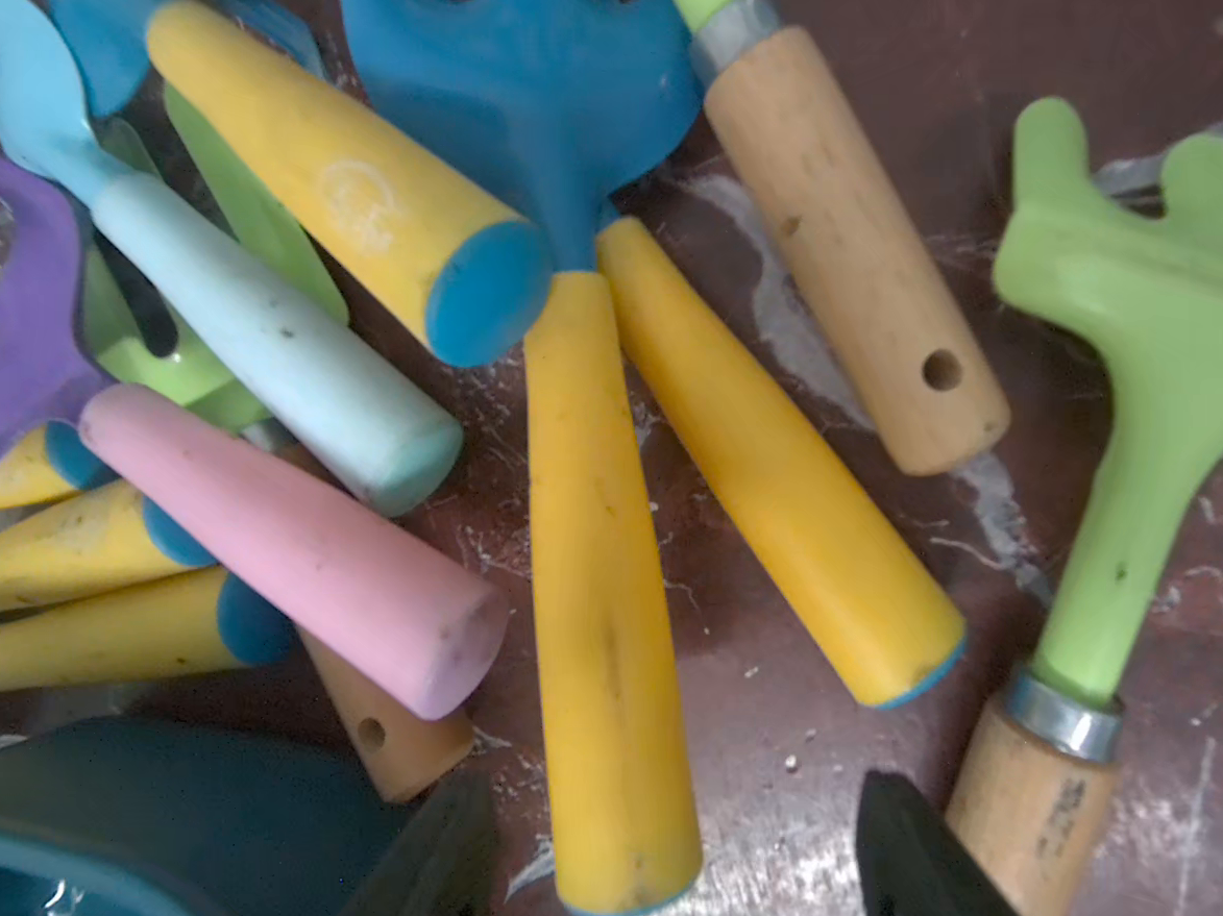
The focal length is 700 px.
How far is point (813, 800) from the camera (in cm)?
15.8
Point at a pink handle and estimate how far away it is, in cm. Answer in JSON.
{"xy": [359, 582], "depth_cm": 13.5}
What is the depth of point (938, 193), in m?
0.146
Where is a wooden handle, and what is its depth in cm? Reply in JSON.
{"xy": [866, 273], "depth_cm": 12.8}
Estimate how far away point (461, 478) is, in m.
0.177
